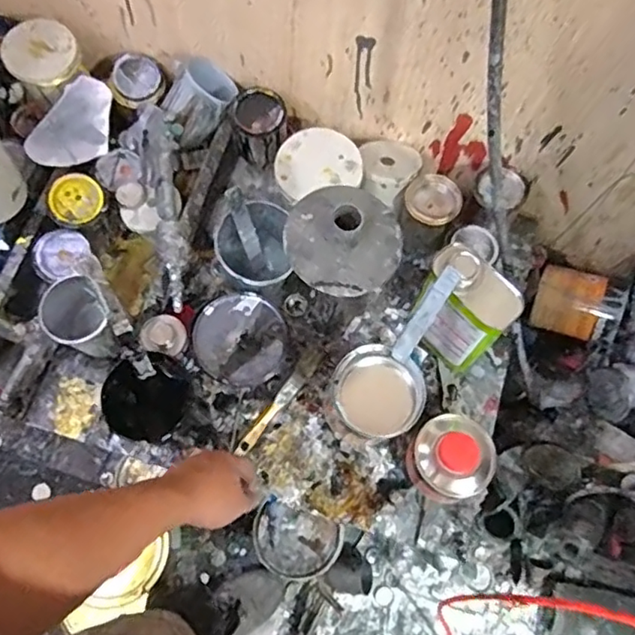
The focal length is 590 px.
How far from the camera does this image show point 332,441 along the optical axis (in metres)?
0.805

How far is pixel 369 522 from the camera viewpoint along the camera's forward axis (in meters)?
0.778

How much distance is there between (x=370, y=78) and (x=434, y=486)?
20.83 inches

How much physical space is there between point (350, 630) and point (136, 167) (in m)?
1.009

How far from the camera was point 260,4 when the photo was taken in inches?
27.77

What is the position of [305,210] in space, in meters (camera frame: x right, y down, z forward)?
(-0.011, -0.104, 0.581)

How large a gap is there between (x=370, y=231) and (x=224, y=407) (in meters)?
0.357

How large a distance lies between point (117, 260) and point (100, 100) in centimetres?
21.9

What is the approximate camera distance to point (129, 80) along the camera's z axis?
85.8cm

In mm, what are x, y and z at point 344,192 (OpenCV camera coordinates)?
(27, -127, 604)

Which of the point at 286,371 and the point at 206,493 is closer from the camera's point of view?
the point at 206,493

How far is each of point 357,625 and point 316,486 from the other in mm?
632

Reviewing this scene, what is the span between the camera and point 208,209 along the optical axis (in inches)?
34.15

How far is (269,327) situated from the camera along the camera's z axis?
0.748 m

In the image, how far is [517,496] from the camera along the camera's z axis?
3.522 feet

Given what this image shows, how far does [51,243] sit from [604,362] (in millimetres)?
887

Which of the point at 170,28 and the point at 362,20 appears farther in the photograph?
the point at 170,28

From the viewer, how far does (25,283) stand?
801 millimetres

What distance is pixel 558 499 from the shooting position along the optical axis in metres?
1.038

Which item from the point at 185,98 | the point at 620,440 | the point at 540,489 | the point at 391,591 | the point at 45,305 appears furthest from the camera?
the point at 391,591

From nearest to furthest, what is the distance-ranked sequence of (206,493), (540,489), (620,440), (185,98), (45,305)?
(206,493) → (45,305) → (185,98) → (620,440) → (540,489)

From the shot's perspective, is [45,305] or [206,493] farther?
[45,305]

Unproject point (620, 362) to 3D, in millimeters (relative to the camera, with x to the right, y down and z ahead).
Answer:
(503, 75, 989)
